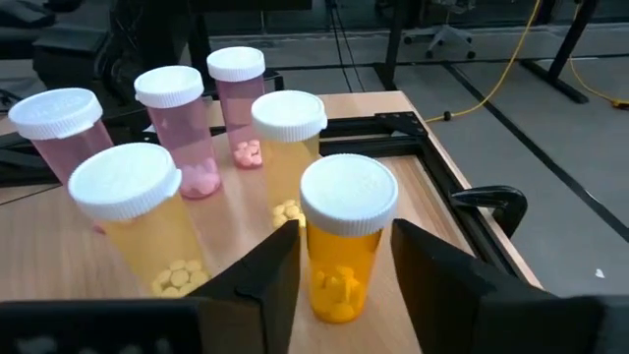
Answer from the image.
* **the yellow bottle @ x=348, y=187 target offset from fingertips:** 3 mm to the left, 23 mm up and 17 mm back
